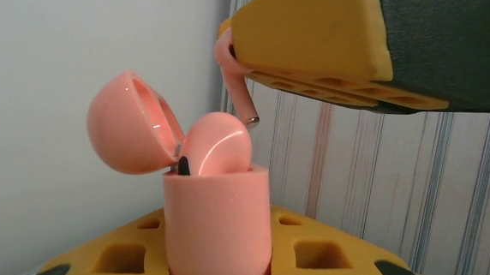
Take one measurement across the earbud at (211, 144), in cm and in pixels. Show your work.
True size ≈ 1.5 cm
Endpoints: (183, 144), (251, 144)
Apparent size = 251 - 183 = 68 px
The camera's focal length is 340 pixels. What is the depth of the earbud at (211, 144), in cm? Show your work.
Depth = focal length × true size / apparent size = 340 × 1.5 / 68 = 7.5 cm
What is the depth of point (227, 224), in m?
0.06
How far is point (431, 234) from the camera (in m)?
0.66
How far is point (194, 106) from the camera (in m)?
0.89
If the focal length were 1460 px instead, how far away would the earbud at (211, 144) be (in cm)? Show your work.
Depth = focal length × true size / apparent size = 1460 × 1.5 / 68 = 32.2 cm
